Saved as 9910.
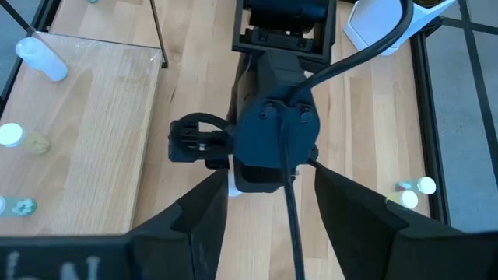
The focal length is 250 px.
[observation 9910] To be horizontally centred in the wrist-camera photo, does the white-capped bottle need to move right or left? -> Right
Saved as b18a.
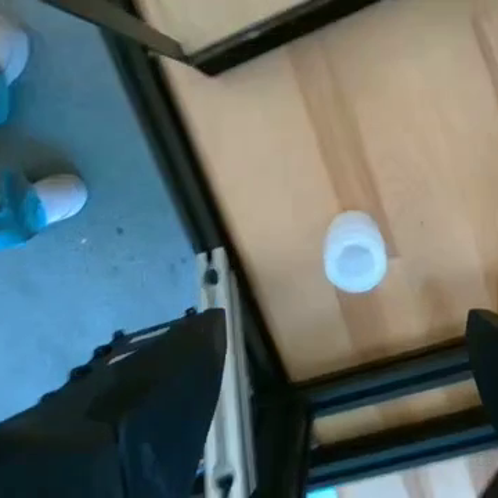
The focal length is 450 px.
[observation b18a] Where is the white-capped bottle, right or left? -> Right
